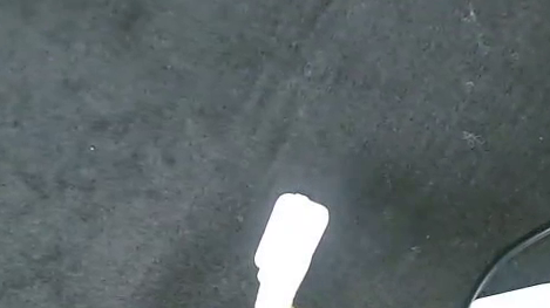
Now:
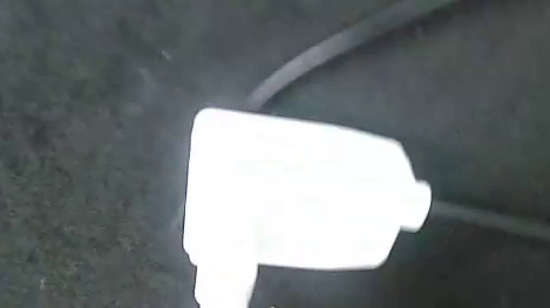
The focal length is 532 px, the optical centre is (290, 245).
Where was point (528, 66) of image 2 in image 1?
out of view
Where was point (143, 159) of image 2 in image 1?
[409, 292]
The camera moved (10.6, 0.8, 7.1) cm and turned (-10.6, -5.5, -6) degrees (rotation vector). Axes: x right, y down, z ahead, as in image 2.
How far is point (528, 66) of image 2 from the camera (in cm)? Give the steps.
Match in image 1: out of view, so can't triangulate
Depth ≈ 11.9 cm
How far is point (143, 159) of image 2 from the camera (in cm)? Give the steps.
Match in image 1: (409, 292)
Lens distortion: small
Without the rotation = (409, 292) rotated by (10.6, 5.5, 6) degrees = (463, 209)
Shift in x = 463 - 143 = 320 px
Pixels from centre = 463 - 290 = 173 px
Depth = (focal length · move right - pixels from centre · move ahead) / shift = (532 · 10.6 - 173 · 7.1) / 320 = (5639.2 - 1228.3) / 320 = 4410.9 / 320 = 13.8 cm
